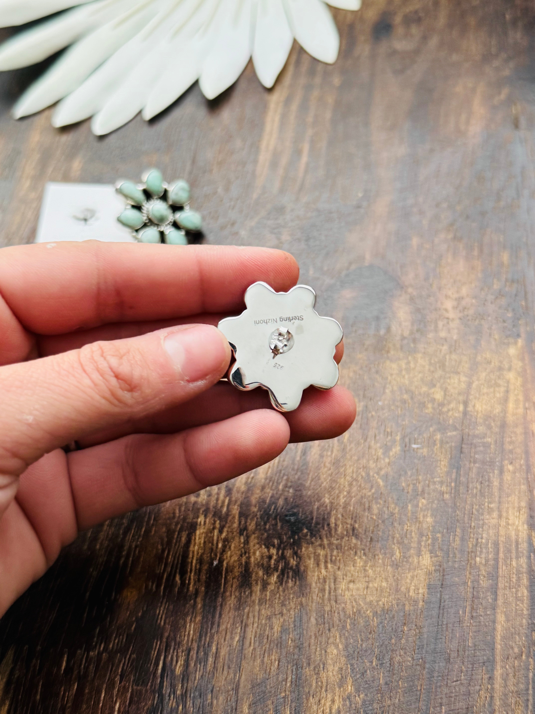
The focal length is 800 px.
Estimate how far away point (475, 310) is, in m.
0.21
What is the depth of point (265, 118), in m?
0.24
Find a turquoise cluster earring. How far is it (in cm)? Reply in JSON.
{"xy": [158, 210], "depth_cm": 21.9}
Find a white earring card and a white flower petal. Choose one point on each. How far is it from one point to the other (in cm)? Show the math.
White earring card: at (81, 213), depth ≈ 22.8 cm
White flower petal: at (98, 85), depth ≈ 24.3 cm
Gap in the image plane ≈ 4.2 cm
Depth gap = 24.3 - 22.8 = 1.5 cm
Distance = sqrt(gap in the image plane^2 + depth gap^2) = sqrt(4.2^2 + 1.5^2) = 4.5 cm
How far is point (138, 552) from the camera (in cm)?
18.3
